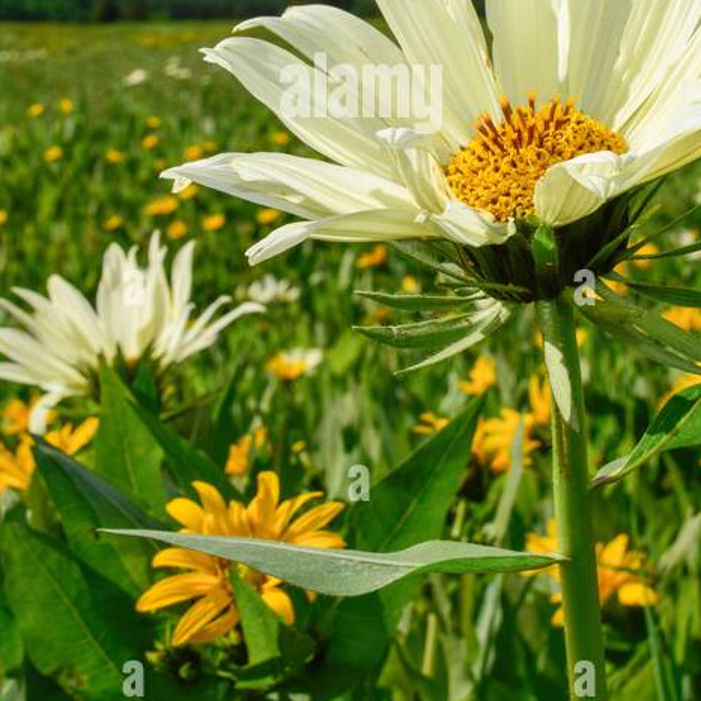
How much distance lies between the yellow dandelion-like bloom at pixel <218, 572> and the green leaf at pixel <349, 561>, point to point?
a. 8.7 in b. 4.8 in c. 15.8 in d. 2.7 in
d. 2.7 in
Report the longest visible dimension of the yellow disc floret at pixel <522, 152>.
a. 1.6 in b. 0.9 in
b. 0.9 in
